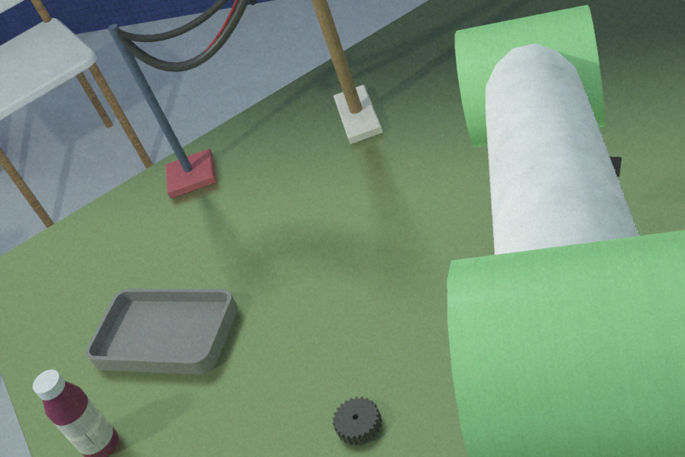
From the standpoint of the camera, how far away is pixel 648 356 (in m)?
0.342

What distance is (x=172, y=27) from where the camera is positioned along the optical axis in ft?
11.981

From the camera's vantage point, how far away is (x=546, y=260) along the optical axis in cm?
38.2

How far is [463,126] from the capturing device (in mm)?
1221

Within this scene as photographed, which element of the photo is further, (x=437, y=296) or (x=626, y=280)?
(x=437, y=296)

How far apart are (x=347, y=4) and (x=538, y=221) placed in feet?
10.028

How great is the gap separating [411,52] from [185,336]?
1.978 ft

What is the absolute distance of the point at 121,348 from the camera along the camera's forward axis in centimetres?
109.4

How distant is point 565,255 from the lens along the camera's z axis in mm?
383

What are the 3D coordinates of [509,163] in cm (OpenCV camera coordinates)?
(10.2, -4.0, 52.7)

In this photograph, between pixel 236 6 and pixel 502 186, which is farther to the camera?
pixel 236 6

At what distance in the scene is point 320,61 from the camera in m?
3.140

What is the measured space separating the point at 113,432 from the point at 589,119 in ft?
2.181

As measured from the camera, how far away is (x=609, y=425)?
35.2cm

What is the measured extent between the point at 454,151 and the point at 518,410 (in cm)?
85.5

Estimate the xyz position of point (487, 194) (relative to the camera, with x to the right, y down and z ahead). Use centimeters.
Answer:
(18.6, -4.3, 111.0)

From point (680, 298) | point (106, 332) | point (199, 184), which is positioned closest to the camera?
point (680, 298)
